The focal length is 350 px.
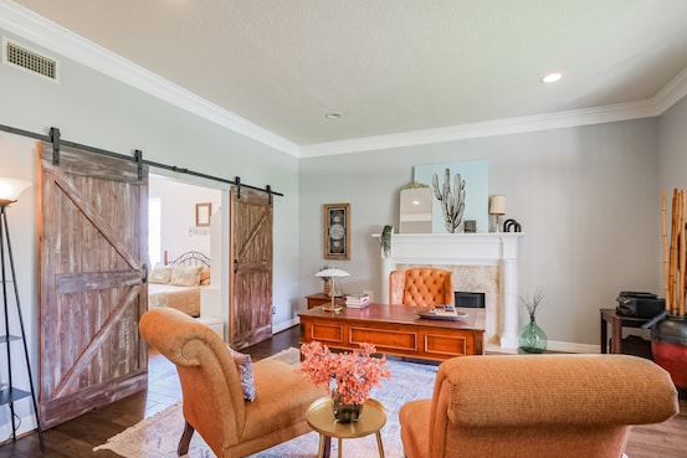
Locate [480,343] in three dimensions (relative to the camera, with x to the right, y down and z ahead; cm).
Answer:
(109, 92, 278)

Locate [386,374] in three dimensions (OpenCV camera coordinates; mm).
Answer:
(207, 694, 1647)

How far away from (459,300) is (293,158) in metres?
3.38

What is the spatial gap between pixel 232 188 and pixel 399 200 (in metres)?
2.38

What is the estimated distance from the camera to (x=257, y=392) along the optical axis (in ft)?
6.44

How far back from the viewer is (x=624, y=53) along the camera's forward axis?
3050 millimetres

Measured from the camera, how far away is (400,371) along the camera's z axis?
3524 millimetres

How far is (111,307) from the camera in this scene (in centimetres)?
296

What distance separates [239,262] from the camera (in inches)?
176

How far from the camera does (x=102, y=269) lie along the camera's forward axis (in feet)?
9.50

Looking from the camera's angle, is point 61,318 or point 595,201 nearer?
point 61,318

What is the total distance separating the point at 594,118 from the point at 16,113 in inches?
221

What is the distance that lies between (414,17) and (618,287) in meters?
3.87

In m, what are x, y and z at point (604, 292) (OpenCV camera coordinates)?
(3.12, 0.77, 4.21)

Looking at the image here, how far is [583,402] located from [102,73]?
3.87 metres

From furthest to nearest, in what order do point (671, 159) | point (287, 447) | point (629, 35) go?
point (671, 159) → point (629, 35) → point (287, 447)

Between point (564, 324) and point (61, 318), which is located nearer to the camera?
point (61, 318)

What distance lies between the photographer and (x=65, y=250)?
8.70 feet

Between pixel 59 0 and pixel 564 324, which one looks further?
pixel 564 324

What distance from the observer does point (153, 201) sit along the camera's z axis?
783 cm

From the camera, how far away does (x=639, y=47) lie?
9.71 ft

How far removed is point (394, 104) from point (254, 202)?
2.22 meters

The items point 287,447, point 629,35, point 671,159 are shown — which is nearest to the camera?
point 287,447
